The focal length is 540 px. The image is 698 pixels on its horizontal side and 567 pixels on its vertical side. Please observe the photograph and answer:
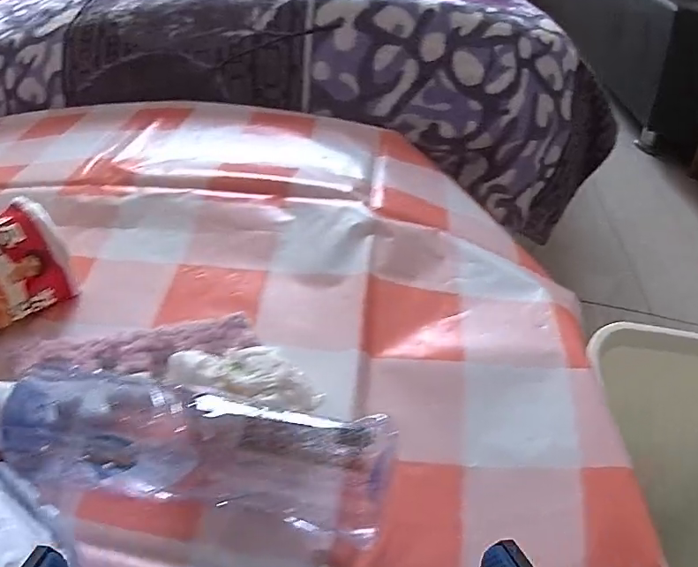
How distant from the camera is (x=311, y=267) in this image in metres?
0.319

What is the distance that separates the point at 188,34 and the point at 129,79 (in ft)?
0.253

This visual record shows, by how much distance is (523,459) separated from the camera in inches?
9.11

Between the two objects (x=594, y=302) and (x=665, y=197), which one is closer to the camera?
(x=594, y=302)

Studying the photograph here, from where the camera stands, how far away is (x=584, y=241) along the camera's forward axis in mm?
836

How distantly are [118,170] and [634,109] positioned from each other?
1.220 metres

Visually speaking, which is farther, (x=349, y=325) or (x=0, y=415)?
(x=349, y=325)

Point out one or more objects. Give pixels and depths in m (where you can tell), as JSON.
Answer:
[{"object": "purple blanket", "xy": [242, 22], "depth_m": 0.495}, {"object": "bin", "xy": [682, 341], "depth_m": 0.309}, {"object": "crushed clear plastic bottle", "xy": [190, 449]}]

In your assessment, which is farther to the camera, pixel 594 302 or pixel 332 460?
pixel 594 302

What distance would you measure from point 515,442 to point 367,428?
104mm

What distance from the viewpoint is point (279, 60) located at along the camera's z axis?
1.648 feet

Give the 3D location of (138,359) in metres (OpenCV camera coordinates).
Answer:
(-0.103, 0.035, 0.251)

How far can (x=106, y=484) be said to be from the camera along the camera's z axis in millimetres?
209

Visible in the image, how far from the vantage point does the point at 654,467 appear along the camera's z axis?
1.259 ft

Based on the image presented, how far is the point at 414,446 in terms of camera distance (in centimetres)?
23.8

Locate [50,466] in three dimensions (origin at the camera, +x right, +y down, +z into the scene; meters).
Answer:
(-0.124, 0.072, 0.192)

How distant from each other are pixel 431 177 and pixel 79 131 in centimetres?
31.2

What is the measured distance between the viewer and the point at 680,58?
3.117 feet
